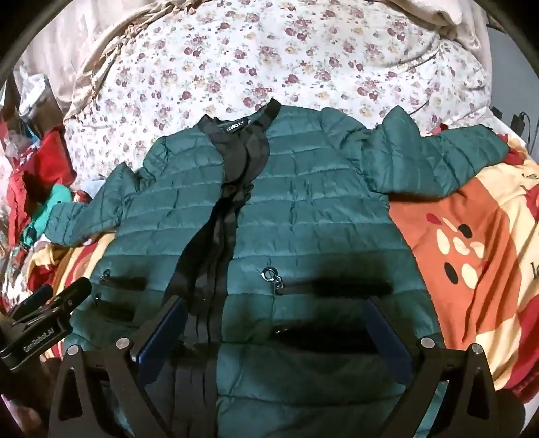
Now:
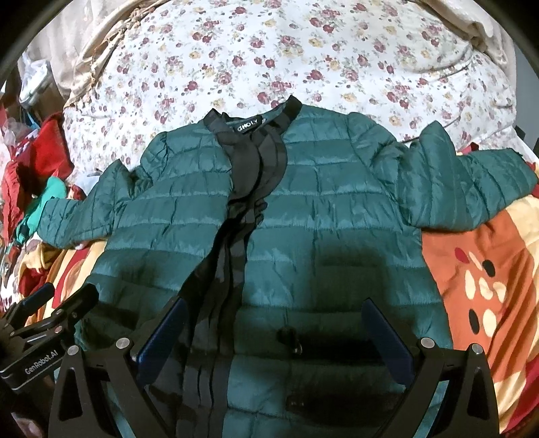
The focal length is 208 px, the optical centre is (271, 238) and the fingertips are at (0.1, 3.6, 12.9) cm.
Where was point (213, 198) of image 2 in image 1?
[209, 186]
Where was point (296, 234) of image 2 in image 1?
[277, 206]
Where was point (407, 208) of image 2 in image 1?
[372, 178]
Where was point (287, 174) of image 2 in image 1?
[269, 162]
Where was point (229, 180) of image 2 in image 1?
[222, 171]
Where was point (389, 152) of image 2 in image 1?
[356, 136]
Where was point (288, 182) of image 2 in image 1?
[270, 168]
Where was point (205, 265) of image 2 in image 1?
[204, 232]
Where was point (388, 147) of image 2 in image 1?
[356, 133]
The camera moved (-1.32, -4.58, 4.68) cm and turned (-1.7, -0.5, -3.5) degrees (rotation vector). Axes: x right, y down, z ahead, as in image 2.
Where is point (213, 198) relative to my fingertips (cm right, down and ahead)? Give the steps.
In image 1: (209, 186)
Lens distortion: too large to triangulate
Depth by eye ≈ 27.8 cm
Right of the camera ≈ -8.1 cm
Down from the camera ≈ -5.6 cm
From the fingertips = (right, down, depth) − fingertips = (-8.1, -5.6, 27.8) − (0.1, 3.6, 12.9) = (-8.2, -9.2, 14.9) cm
Is that point where the fingertips would close? no
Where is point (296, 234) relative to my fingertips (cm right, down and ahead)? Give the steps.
In image 1: (277, 206)
Lens distortion: small
Without the rotation = (277, 206) rotated by (1.7, 0.5, 3.5) degrees = (281, 200)
Parallax in y = 200 − 234 = -34 px
Pixels from centre = 200 − 238 = -38 px
Depth = (focal length × move down − pixels from centre × move ahead) / parallax = (208 × (-4.58) − (-38) × 4.68) / (-34) = (-952.64 − (-177.84)) / (-34) = -774.8 / (-34) = 22.8 cm
Right of the camera = (x − centre x) × depth / focal length = (296 − 271) × 22.8 / 208 = 2.7 cm
Down from the camera = (y − centre y) × depth / focal length = (234 − 238) × 22.8 / 208 = -0.4 cm
From the fingertips = (right, down, depth) − fingertips = (2.7, -0.4, 22.8) − (0.1, 3.6, 12.9) = (2.6, -4.0, 9.9) cm
Is that point where the fingertips would close? no
